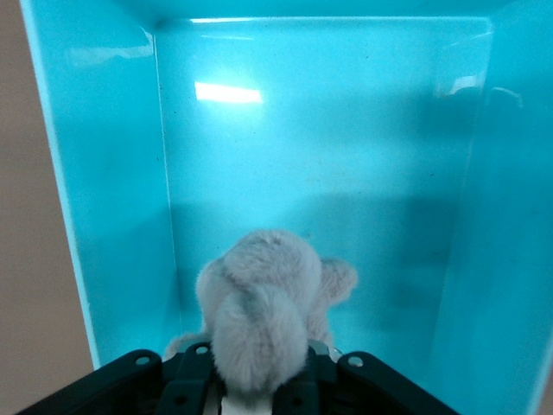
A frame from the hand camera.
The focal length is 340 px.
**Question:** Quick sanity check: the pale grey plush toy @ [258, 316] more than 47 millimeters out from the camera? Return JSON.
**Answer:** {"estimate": true}

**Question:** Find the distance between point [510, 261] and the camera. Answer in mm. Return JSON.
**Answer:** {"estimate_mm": 192}

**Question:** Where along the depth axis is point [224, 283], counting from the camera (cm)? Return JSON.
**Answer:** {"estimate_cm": 13.4}

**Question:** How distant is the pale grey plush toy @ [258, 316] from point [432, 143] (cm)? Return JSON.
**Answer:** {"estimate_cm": 18.4}

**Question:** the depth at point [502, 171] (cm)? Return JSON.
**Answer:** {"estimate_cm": 20.1}

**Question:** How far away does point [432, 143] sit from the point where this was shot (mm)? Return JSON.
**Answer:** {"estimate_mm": 232}

